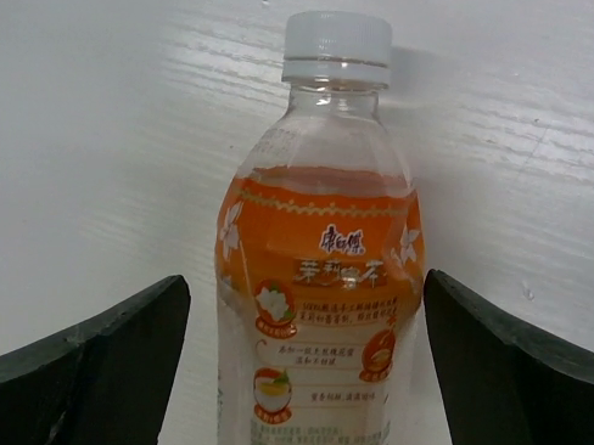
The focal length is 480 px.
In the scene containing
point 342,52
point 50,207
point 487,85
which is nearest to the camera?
point 342,52

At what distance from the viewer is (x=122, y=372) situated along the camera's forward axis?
10.2 centimetres

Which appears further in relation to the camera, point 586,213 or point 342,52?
point 586,213

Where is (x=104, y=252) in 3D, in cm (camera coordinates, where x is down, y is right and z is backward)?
(1.2, -7.9, -20.1)

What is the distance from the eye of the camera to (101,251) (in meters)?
0.20

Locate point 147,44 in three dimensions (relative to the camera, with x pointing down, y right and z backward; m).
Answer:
(-0.066, -0.055, -0.179)

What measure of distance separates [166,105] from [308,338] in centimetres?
11.0

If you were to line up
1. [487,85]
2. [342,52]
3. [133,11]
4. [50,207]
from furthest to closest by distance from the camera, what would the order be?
1. [50,207]
2. [133,11]
3. [487,85]
4. [342,52]

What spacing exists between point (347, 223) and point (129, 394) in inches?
2.44

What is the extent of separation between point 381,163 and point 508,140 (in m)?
0.06

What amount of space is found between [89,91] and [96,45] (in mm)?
17

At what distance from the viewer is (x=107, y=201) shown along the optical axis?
0.643 feet

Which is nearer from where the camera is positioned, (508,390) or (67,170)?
(508,390)

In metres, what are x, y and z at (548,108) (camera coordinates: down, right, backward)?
(-0.038, 0.084, -0.155)

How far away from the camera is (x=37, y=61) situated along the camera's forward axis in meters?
0.19

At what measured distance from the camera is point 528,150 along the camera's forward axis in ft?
0.52

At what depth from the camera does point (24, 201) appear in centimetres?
20.4

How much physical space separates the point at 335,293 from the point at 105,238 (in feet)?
0.40

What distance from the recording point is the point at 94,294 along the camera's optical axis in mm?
207

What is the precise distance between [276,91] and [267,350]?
94mm

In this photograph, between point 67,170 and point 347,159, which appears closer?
point 347,159

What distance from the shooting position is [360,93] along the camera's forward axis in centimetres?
13.4

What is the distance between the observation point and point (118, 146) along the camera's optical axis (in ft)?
0.62
